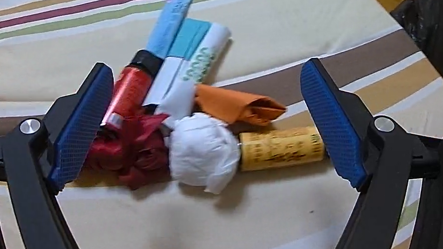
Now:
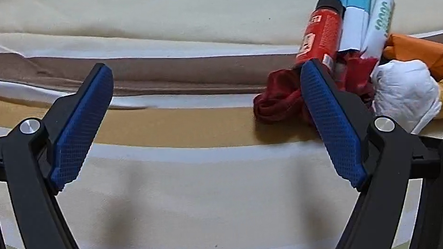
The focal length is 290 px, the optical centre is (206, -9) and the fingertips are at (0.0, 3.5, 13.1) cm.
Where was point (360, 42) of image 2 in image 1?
[163, 96]
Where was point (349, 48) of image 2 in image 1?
[150, 103]
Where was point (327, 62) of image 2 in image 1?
[114, 121]
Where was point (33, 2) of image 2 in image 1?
out of view
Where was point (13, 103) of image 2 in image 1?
out of view
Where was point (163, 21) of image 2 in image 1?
[19, 85]
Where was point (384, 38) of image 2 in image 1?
[194, 88]
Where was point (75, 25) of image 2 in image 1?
out of view
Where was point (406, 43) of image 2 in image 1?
[207, 94]
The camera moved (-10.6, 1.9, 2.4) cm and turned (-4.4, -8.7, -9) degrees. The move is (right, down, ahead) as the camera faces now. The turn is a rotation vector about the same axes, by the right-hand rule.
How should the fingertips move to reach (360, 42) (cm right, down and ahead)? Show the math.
In image 1: (163, 96)
Lens distortion: too large to triangulate
Depth ≈ 16.2 cm
Right of the camera ≈ 9.7 cm
Down from the camera ≈ 3.2 cm
Offset = (right, down, depth) - fingertips = (9.7, 3.2, 16.2) - (0.0, 3.5, 13.1) = (9.7, -0.3, 3.1) cm
Between the fingers? no
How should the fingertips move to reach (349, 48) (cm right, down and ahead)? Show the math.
In image 1: (150, 103)
Lens distortion: too large to triangulate
Depth ≈ 16.0 cm
Right of the camera ≈ 8.8 cm
Down from the camera ≈ 3.5 cm
Offset = (right, down, depth) - fingertips = (8.8, 3.5, 16.0) - (0.0, 3.5, 13.1) = (8.8, 0.0, 2.9) cm
Between the fingers? no
